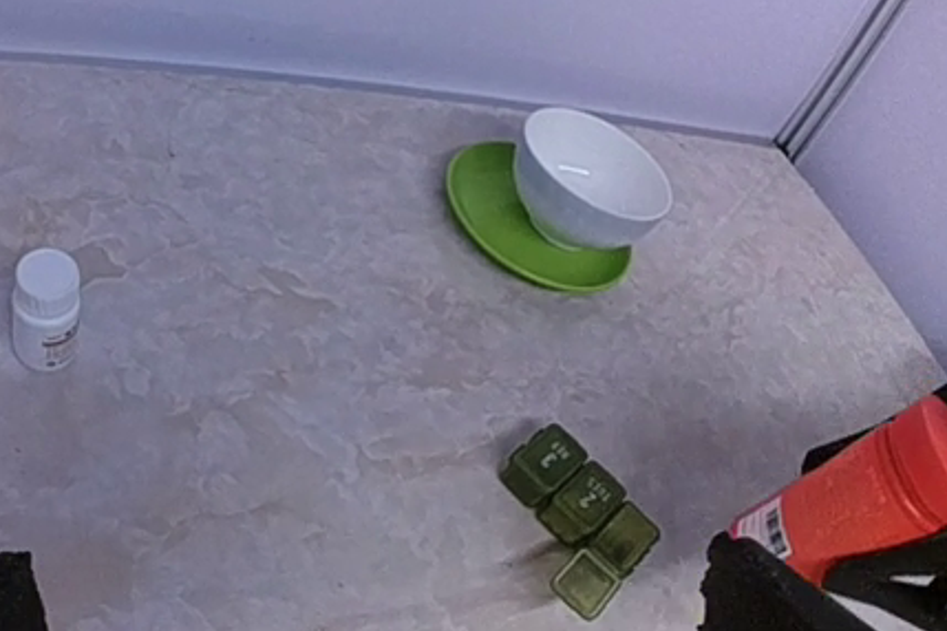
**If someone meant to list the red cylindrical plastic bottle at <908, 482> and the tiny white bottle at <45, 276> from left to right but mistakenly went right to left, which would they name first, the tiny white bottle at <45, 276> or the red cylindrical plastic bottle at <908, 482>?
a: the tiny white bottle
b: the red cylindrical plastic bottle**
b: the red cylindrical plastic bottle

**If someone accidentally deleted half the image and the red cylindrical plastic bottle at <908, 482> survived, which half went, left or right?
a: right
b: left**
b: left

